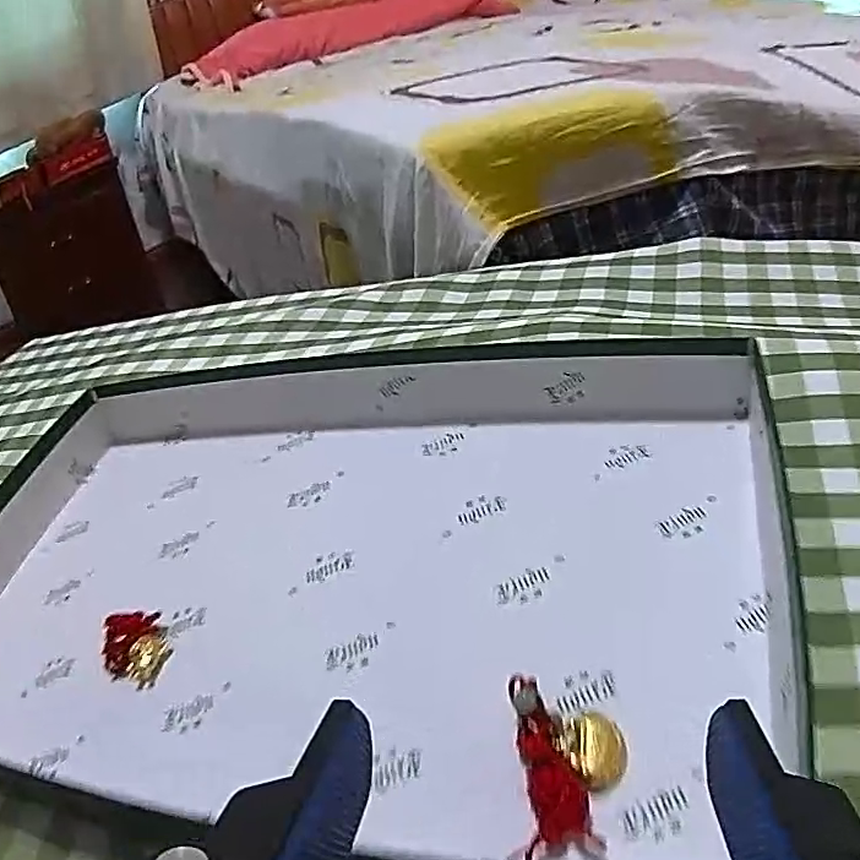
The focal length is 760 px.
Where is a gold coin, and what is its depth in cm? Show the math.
Location: (591, 738)
Opposite edges: (572, 717), (619, 778)
Size in the image = sqrt((619 - 572)^2 + (778 - 717)^2) = 77 px
Physical size ≈ 2.0 cm
Depth = focal length * physical size / size in the image = 760 * 2.0 / 77 = 19.7 cm
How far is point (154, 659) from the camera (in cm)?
23.7
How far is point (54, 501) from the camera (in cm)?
31.6
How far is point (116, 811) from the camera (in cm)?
17.0
